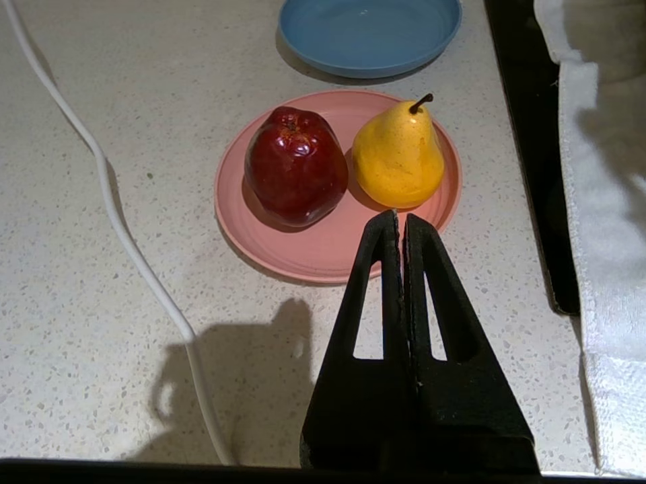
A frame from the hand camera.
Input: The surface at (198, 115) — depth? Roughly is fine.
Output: Approx. 43 cm.
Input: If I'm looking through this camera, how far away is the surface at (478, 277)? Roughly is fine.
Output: Approx. 31 cm.
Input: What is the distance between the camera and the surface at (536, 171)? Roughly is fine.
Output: Approx. 36 cm.
